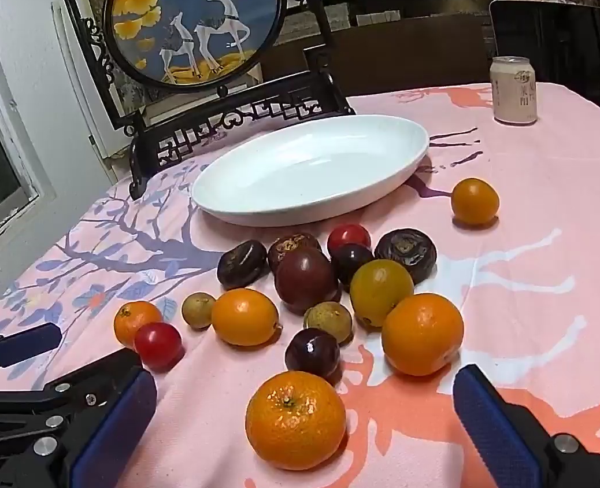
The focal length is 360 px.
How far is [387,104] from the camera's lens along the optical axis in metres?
0.588

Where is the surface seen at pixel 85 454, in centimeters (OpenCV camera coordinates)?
(-5.0, 4.7, 6.0)

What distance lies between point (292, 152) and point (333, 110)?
186 millimetres

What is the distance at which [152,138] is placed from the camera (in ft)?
1.918

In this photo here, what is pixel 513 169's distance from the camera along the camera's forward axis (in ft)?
0.991

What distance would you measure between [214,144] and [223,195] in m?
0.278

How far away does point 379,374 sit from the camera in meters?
0.172

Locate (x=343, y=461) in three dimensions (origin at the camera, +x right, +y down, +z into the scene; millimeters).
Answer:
(19, 97, 137)

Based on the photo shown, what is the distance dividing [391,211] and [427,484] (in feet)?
0.735

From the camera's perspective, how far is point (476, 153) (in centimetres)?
34.6

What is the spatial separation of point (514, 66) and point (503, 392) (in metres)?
0.417

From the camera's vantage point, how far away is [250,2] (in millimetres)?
490

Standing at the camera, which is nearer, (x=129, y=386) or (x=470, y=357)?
(x=129, y=386)

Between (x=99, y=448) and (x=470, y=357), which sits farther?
(x=470, y=357)

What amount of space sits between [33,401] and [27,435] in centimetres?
1.8

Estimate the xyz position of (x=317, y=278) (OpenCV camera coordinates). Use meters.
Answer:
(0.011, 0.021, 0.212)

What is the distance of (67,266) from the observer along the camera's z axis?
0.417 meters

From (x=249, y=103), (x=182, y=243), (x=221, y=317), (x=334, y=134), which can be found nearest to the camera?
(x=221, y=317)

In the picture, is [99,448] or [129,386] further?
[129,386]

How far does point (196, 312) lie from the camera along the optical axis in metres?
0.232

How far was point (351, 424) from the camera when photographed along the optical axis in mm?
152

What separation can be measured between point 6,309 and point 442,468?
0.539 meters

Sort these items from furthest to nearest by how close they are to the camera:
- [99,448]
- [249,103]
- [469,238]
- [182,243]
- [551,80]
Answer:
[551,80], [249,103], [182,243], [469,238], [99,448]
